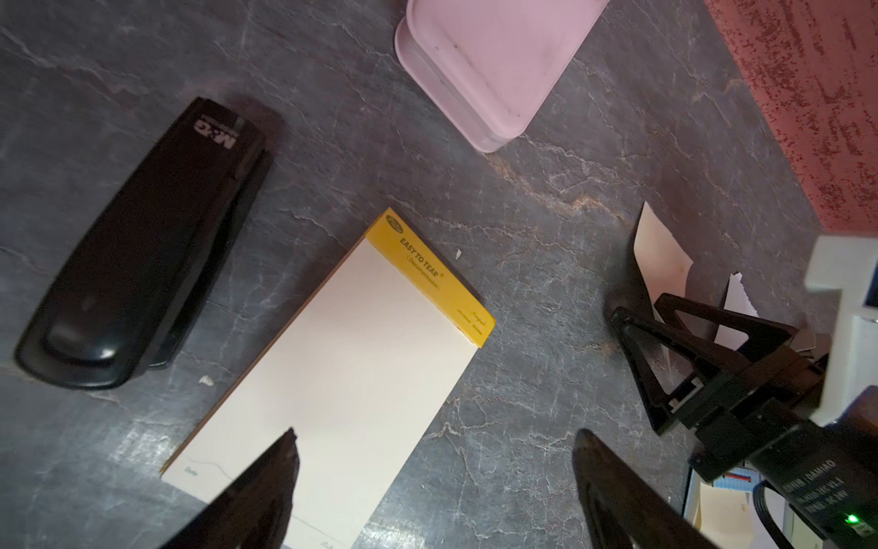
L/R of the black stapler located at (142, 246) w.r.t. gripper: left
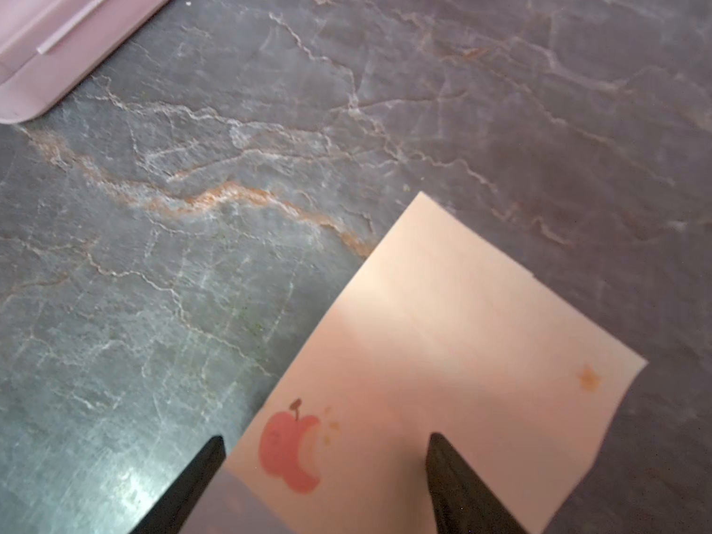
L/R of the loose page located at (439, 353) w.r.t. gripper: right
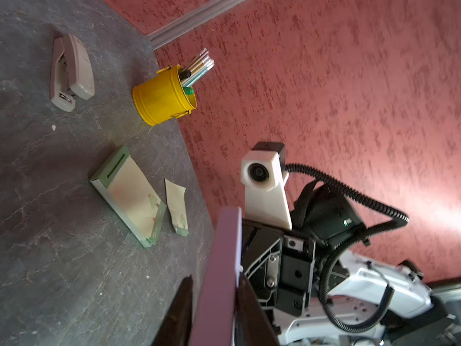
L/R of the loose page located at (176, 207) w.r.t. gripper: left
